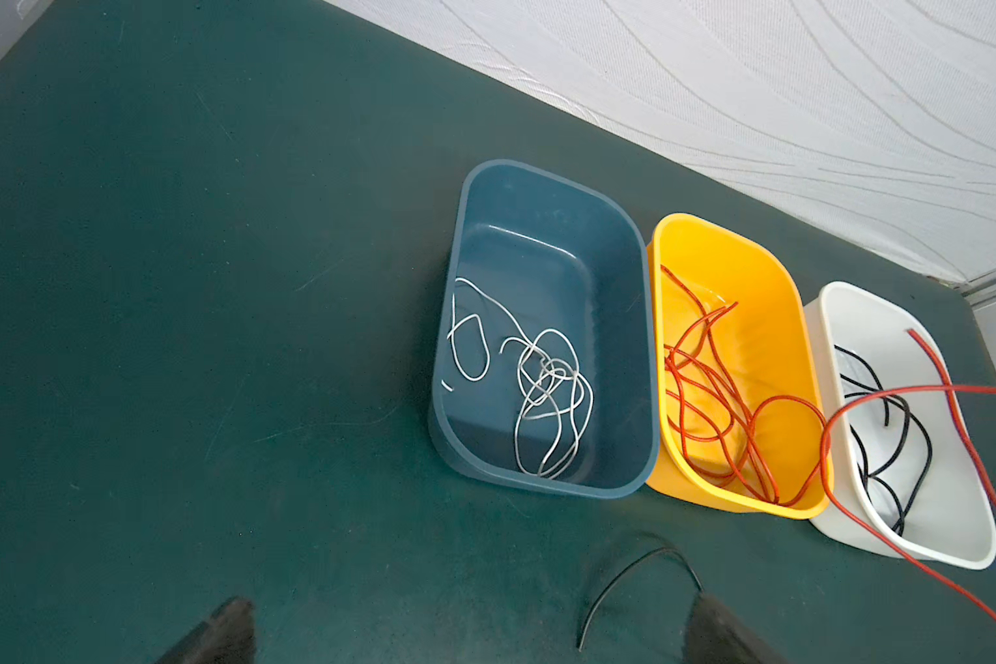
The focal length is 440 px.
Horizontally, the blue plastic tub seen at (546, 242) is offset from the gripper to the right.
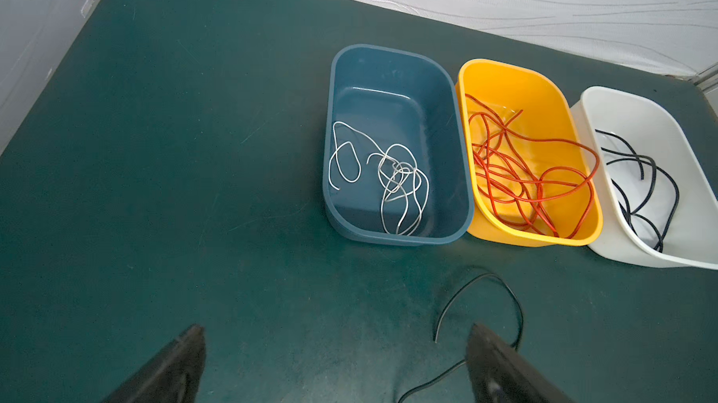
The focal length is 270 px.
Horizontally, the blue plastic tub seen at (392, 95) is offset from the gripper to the right.
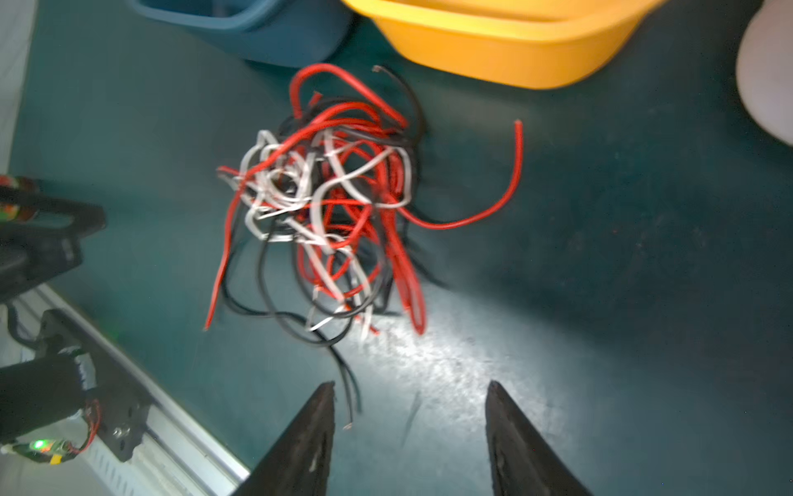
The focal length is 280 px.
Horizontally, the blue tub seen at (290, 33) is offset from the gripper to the left.
